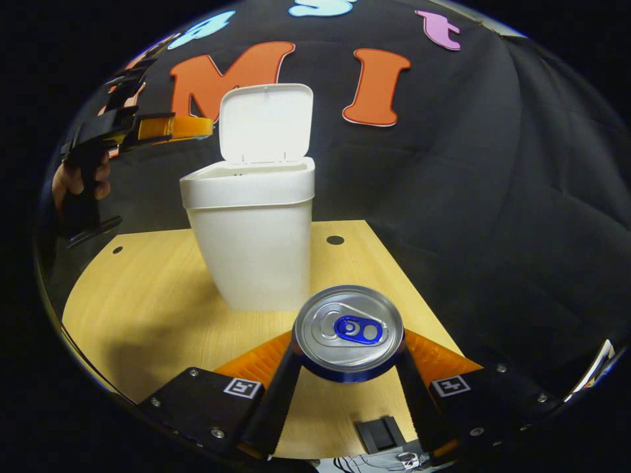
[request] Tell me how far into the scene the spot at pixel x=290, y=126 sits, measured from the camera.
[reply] Its depth is about 36.8 centimetres.
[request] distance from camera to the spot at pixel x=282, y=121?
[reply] About 36.1 centimetres.
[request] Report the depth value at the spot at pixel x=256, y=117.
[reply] Approximately 35.3 centimetres.
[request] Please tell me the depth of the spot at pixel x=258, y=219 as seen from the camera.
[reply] It's 24.0 centimetres away.
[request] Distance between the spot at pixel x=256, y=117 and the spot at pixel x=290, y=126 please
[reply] They're about 7.6 centimetres apart.
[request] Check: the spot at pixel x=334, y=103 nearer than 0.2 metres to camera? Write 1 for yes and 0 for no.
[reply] 0
